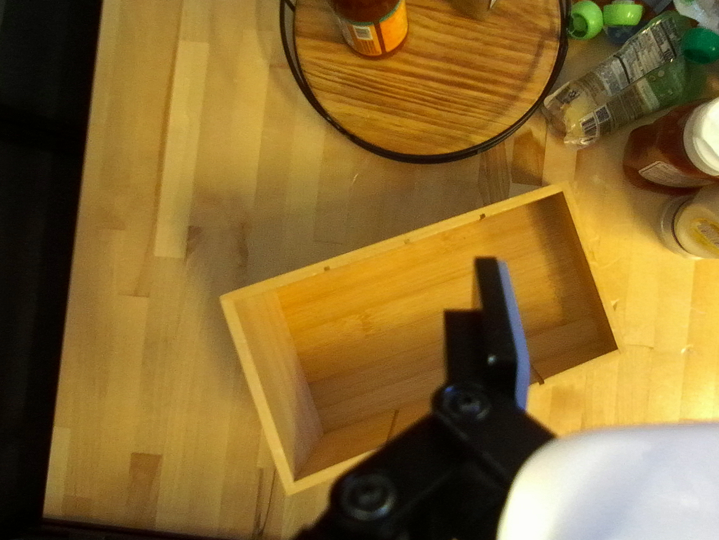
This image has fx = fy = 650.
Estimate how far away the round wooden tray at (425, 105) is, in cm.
55.8
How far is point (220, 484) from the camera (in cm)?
57.3
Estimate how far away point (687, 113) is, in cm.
44.9
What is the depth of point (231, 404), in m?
0.575
